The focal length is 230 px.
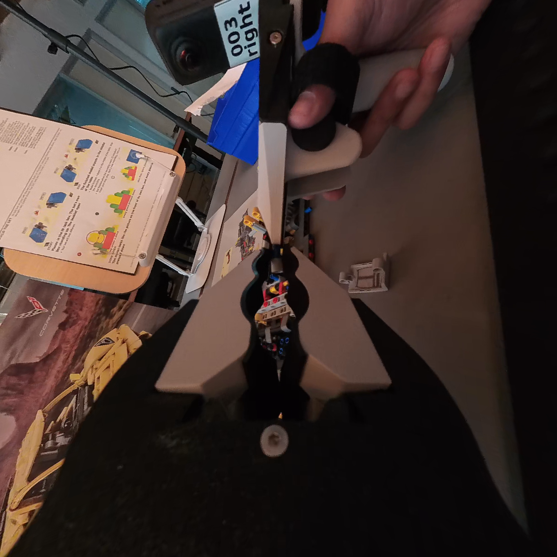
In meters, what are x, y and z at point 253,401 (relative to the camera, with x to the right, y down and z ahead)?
(-0.013, 0.065, 0.124)

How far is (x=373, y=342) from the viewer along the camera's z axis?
0.08m

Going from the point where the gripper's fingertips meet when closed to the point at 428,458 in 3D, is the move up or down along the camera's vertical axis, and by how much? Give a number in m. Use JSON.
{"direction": "down", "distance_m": 0.053}

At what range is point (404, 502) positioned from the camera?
42 millimetres

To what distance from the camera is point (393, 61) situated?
0.470 ft

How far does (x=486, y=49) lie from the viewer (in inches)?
5.76

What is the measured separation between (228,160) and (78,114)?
4.51 meters

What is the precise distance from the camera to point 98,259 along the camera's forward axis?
0.44 m

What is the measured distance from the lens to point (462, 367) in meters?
0.12

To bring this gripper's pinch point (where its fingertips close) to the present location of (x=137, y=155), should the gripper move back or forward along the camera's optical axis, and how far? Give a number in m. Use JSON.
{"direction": "forward", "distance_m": 0.350}

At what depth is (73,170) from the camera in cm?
47.0

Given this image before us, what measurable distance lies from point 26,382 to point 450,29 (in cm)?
54.9

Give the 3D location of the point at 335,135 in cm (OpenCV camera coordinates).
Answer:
(3.3, -8.3, 13.5)

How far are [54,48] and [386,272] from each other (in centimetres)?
95.4

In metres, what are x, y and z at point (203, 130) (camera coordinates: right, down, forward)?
(-1.401, -2.757, 4.367)

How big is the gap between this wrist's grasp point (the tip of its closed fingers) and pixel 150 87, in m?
5.59

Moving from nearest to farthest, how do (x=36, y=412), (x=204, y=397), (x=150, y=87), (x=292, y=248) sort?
(x=204, y=397) → (x=292, y=248) → (x=36, y=412) → (x=150, y=87)

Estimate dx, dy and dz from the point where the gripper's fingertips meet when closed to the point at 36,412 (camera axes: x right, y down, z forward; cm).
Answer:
(-31.7, 19.0, 15.4)

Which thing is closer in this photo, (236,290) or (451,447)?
(451,447)

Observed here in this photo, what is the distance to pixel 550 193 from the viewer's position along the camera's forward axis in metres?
0.10

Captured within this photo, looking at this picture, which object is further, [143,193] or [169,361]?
[143,193]

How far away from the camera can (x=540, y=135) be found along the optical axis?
4.25 inches

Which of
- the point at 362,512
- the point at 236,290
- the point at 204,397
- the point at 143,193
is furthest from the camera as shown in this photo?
the point at 143,193

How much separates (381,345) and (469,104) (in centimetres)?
19.2

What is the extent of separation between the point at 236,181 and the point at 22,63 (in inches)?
190.61

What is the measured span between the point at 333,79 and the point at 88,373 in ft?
1.49

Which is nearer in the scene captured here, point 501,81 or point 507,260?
point 507,260
